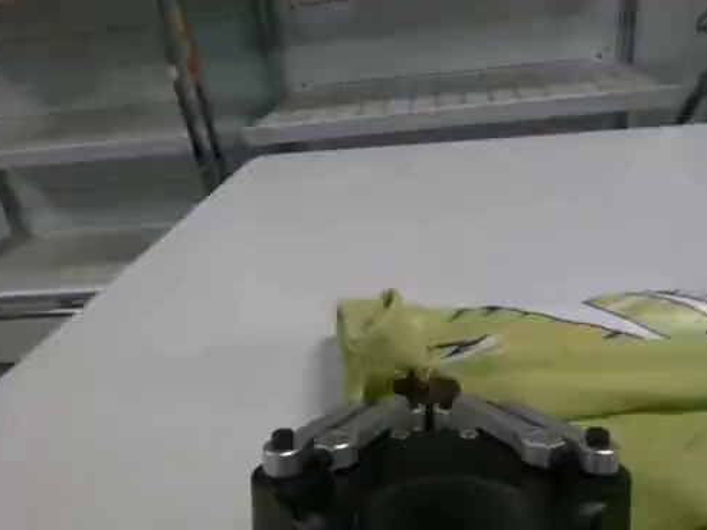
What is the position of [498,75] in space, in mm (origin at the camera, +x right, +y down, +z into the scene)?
(381, -494, 1214)

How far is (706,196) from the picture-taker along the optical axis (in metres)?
0.36

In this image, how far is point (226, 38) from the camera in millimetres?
1068

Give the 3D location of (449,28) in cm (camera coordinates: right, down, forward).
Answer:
(25.7, -62.7, 124.4)

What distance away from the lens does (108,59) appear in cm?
142.9

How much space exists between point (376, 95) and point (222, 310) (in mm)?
981

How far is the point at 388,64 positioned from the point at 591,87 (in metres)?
0.56

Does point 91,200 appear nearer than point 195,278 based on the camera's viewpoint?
No

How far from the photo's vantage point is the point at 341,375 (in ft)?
0.86

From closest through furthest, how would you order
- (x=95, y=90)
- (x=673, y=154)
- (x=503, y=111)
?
(x=673, y=154)
(x=503, y=111)
(x=95, y=90)

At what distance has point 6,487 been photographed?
0.770 feet

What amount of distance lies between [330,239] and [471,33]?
42.67 inches

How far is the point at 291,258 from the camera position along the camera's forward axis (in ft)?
1.26

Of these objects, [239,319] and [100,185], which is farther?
[100,185]

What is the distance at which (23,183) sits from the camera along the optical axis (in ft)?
5.36

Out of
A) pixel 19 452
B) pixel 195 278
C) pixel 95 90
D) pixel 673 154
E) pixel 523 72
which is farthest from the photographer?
pixel 95 90

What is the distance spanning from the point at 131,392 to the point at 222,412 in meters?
0.06

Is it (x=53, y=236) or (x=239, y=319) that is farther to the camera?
(x=53, y=236)

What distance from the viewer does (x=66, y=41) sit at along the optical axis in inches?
55.82

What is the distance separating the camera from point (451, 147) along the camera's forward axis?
1.813 ft

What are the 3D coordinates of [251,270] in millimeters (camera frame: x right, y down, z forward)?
(-78, 4, 378)

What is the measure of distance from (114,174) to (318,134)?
0.84 meters

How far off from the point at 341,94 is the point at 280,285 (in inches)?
40.35
